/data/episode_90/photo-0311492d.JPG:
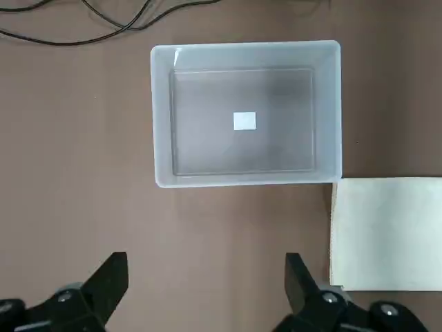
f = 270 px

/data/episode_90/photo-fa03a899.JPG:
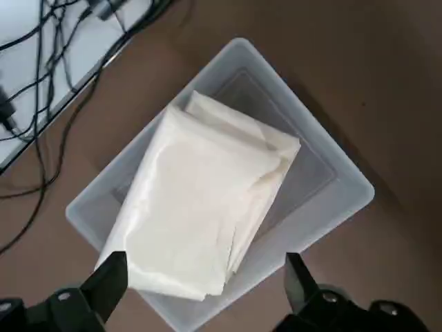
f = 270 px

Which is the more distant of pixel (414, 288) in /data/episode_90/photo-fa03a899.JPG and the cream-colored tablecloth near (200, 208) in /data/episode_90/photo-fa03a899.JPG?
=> I think pixel (414, 288) in /data/episode_90/photo-fa03a899.JPG.
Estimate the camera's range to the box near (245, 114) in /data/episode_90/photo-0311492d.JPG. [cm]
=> About 55.9 centimetres.
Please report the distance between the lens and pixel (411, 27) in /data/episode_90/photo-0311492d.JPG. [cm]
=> Somewhere near 54.5 centimetres.
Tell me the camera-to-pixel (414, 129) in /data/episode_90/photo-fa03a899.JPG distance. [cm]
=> It's 37.8 centimetres away.
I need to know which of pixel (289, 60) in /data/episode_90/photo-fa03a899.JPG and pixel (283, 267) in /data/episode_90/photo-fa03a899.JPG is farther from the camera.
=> Pixel (283, 267) in /data/episode_90/photo-fa03a899.JPG is the farther one.
